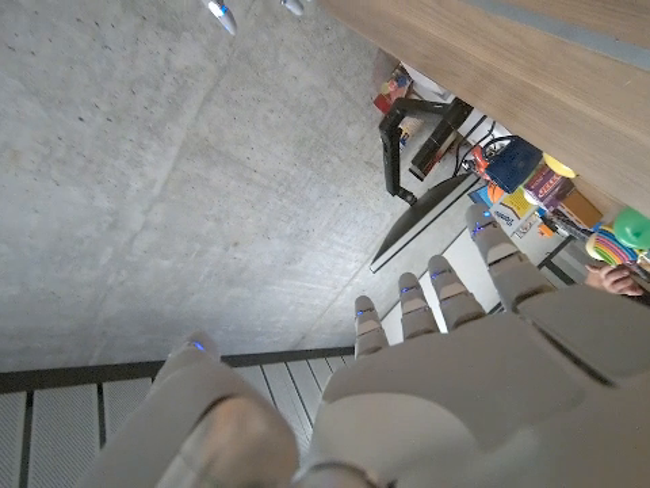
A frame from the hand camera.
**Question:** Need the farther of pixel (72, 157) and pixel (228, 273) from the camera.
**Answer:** pixel (228, 273)

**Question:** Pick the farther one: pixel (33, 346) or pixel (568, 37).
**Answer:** pixel (33, 346)

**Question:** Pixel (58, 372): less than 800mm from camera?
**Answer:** no

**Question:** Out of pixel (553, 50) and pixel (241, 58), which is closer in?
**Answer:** pixel (553, 50)

